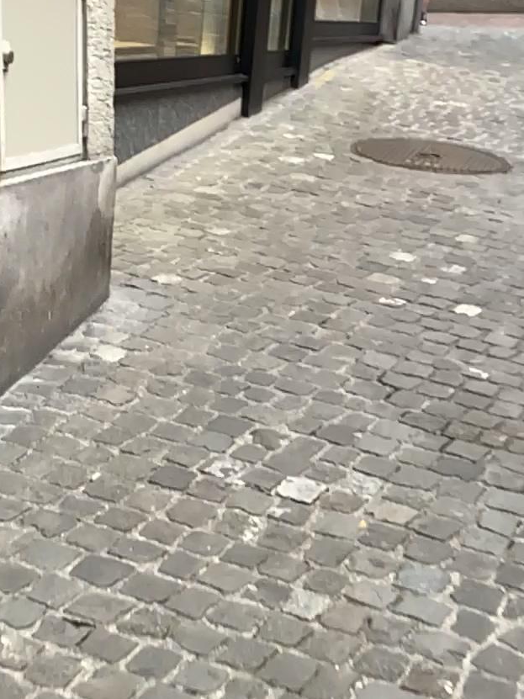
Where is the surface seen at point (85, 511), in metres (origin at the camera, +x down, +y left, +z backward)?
(0.33, 0.36, -2.74)

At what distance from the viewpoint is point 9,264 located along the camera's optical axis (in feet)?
10.4

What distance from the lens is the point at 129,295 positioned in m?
3.97

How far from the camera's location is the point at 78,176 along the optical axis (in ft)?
11.4

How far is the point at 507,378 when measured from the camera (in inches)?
140

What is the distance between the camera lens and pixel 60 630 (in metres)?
2.32

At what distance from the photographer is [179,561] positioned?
2.57 m

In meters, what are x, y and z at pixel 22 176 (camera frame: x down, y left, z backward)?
(-0.40, 0.56, -3.14)

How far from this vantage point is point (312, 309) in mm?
3981

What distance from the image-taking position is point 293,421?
320cm

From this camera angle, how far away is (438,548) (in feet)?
8.73
